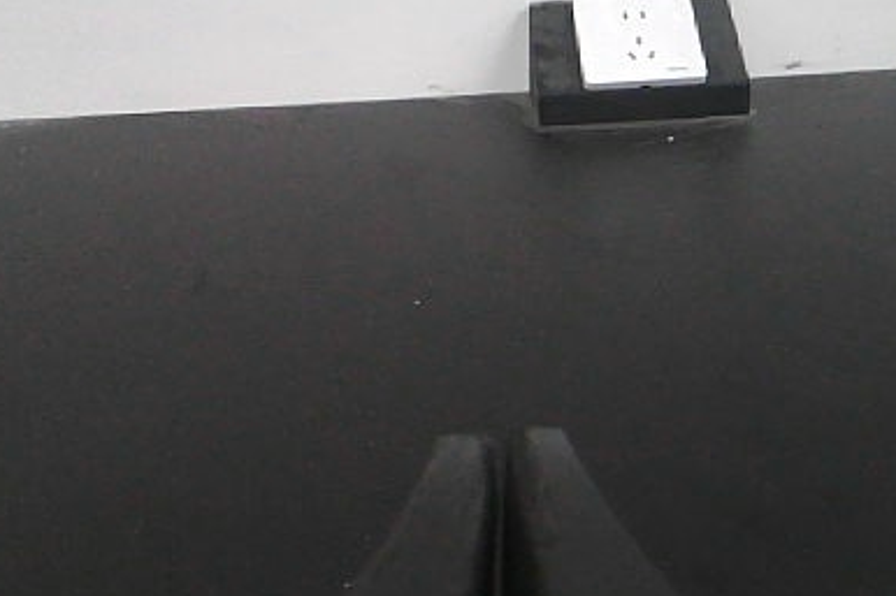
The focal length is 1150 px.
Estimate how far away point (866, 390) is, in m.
0.451
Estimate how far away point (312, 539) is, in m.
0.378
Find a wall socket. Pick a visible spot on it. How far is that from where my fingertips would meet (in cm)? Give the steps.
Where the fingertips would meet: pixel (502, 510), depth ≈ 12.0 cm
Wall socket: pixel (634, 35), depth ≈ 80.8 cm
Forward = object depth - fingertip depth = 80.8 - 12.0 = 68.8 cm
Right of the fingertips ≈ 9.4 cm
Down from the fingertips ≈ -16.2 cm
Total distance = √(forward² + right² + down²) = √(68.8² + 9.4² + (-16.2)²) = 71.3 cm
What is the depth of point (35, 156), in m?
0.745
